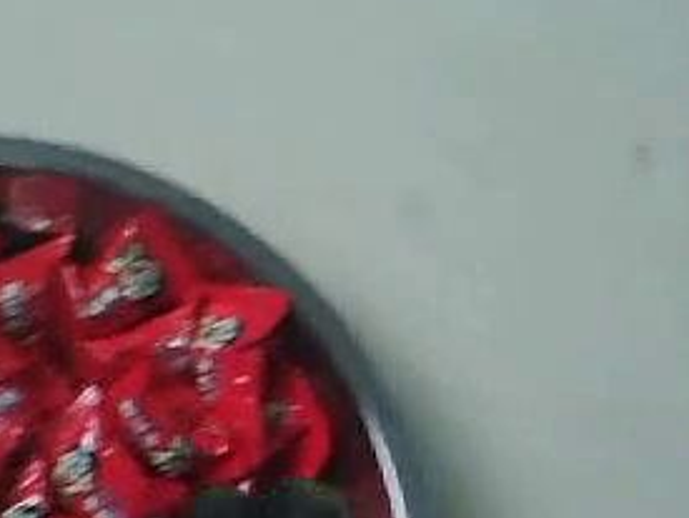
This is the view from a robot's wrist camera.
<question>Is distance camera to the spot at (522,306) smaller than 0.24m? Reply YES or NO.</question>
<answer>NO.</answer>
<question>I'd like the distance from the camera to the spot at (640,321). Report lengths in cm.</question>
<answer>Around 39.8cm.</answer>
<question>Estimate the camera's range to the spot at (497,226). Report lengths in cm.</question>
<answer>Around 40.0cm.</answer>
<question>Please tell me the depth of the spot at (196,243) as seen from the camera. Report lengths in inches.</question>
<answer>Around 13.1in.</answer>
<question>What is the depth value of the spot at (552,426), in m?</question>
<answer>Around 0.376m.</answer>
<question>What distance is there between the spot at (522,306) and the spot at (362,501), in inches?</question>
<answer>Around 3.7in.</answer>
